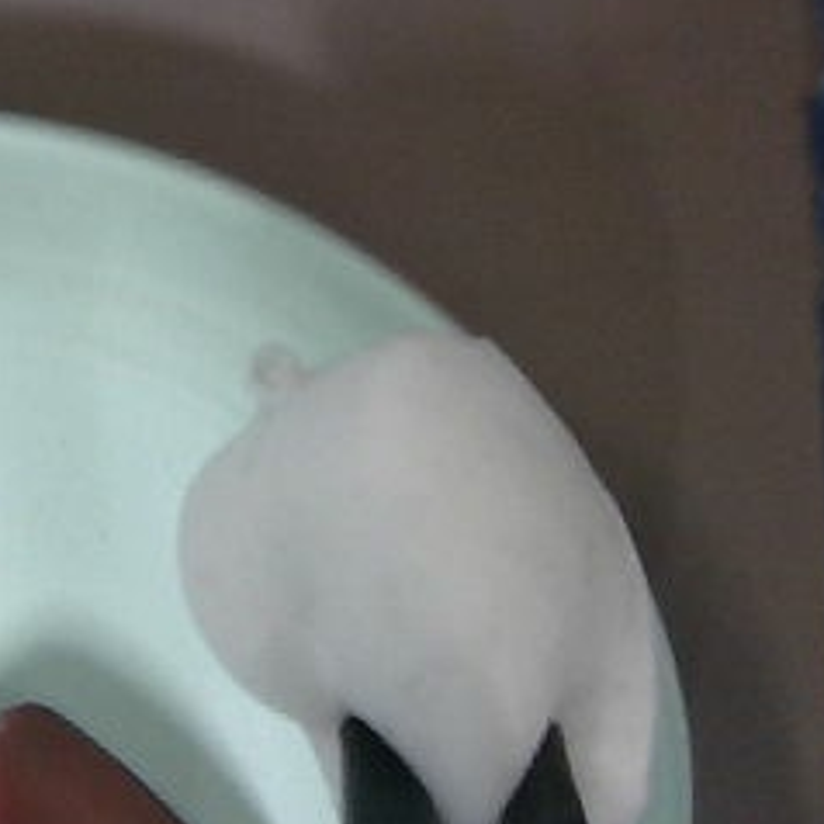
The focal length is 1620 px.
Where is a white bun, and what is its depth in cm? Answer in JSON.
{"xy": [403, 562], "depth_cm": 15.6}
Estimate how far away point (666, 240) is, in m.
0.21
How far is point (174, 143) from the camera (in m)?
0.21
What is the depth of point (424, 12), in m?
0.20
